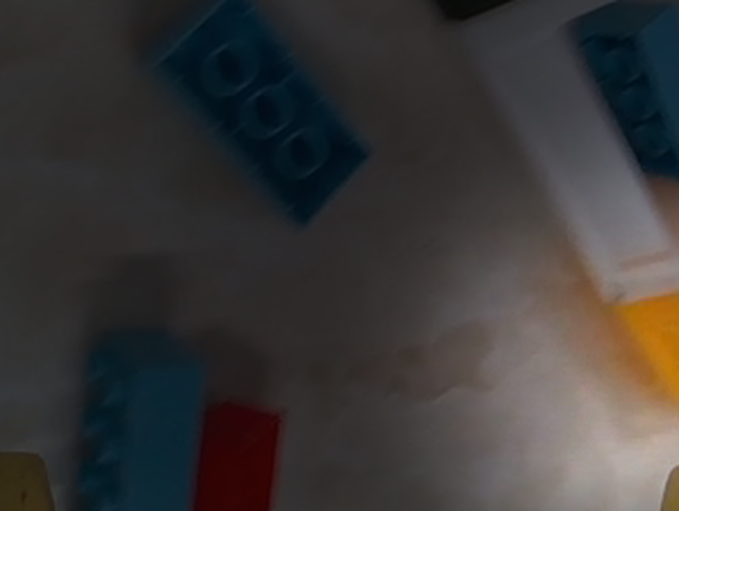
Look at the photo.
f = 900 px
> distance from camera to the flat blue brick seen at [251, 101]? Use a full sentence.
The photo places the flat blue brick seen at [251, 101] at a depth of 23.8 cm.
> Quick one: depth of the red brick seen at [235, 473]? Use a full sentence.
The red brick seen at [235, 473] is at a depth of 24.8 cm.
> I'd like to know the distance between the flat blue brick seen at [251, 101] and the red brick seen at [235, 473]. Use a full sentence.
The segment joining the flat blue brick seen at [251, 101] and the red brick seen at [235, 473] has a length of 10.0 cm.
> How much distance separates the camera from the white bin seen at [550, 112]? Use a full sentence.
Along the camera's viewing axis, the white bin seen at [550, 112] is 26.8 cm out.
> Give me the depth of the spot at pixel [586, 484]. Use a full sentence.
From the lens, the spot at pixel [586, 484] is about 37.3 cm away.
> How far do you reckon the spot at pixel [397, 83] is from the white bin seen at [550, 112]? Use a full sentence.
Measured point to point, the spot at pixel [397, 83] and the white bin seen at [550, 112] are 5.0 cm apart.
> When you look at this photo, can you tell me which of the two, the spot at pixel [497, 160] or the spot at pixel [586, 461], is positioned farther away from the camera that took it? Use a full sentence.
Depth comparison of the spot at pixel [497, 160] and the spot at pixel [586, 461]: the farther is the spot at pixel [586, 461].
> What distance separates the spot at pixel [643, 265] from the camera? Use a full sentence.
The z-distance from the camera to the spot at pixel [643, 265] is 30.1 cm.
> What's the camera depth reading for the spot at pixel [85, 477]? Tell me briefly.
The spot at pixel [85, 477] sits 25.7 cm from the camera.
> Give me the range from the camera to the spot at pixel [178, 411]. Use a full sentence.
The distance between the lens and the spot at pixel [178, 411] is 23.9 cm.
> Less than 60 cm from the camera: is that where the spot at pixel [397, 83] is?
Yes
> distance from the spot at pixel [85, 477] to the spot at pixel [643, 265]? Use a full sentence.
The estimated distance from the spot at pixel [643, 265] to the spot at pixel [85, 477] is 18.8 cm.
